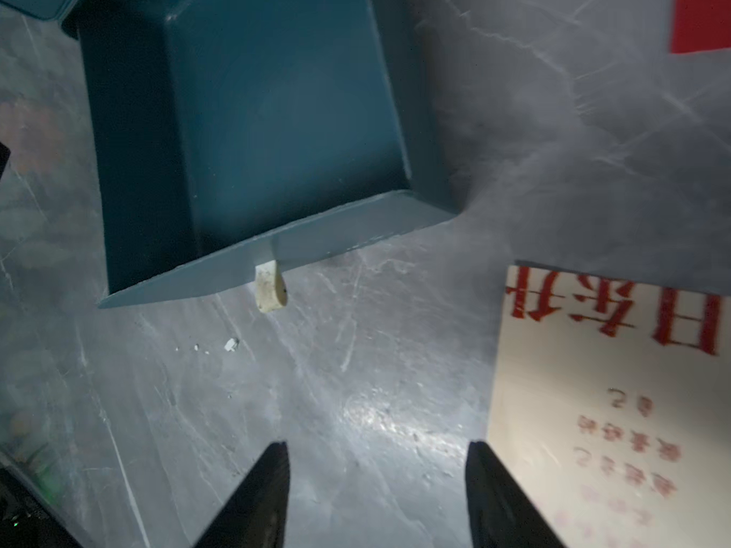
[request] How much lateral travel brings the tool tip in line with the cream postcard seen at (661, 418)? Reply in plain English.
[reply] Centering the tool tip on the cream postcard seen at (661, 418) calls for a sideways translation of 10.8 cm to the right.
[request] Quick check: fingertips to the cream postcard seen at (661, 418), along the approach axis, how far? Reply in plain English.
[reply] Projected onto the approach axis, the distance from the fingertips to the cream postcard seen at (661, 418) comes to 3.0 cm.
